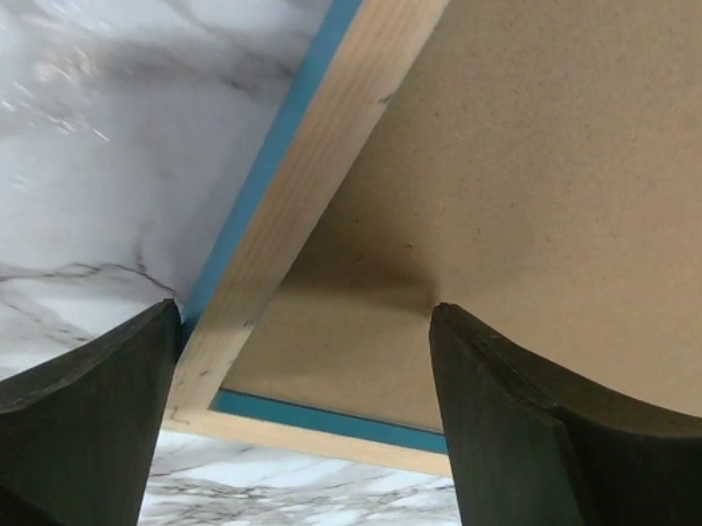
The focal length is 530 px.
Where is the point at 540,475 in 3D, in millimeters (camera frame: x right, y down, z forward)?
(28, 31, 78)

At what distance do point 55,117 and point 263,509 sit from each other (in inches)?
7.99

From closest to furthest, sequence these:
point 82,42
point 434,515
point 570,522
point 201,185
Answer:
point 570,522, point 82,42, point 201,185, point 434,515

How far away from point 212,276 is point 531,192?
86mm

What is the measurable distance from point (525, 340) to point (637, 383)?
0.05 metres

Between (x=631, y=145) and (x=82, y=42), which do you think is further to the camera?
(x=631, y=145)

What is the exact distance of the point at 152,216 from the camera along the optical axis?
135 millimetres

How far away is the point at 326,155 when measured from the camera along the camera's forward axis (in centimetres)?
11.5

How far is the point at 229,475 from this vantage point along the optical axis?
0.738 feet

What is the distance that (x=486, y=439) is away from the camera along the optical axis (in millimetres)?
101

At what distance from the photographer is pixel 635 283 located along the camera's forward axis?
16.2 cm

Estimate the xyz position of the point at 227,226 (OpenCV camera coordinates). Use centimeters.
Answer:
(-3.3, -1.0, 13.7)

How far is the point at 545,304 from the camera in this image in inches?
6.45

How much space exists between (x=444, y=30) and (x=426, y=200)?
0.04 meters

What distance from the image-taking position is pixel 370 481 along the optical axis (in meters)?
0.24

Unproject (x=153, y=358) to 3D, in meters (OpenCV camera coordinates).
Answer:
(-0.047, 0.023, 0.124)

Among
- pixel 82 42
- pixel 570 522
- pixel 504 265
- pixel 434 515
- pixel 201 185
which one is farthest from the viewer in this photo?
pixel 434 515

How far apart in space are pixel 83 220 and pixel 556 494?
0.400 feet

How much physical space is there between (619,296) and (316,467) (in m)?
0.14

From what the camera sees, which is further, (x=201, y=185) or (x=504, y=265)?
(x=504, y=265)

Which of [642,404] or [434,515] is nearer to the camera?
[642,404]

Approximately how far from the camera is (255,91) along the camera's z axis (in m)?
0.12

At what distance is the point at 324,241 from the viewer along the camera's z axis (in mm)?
140
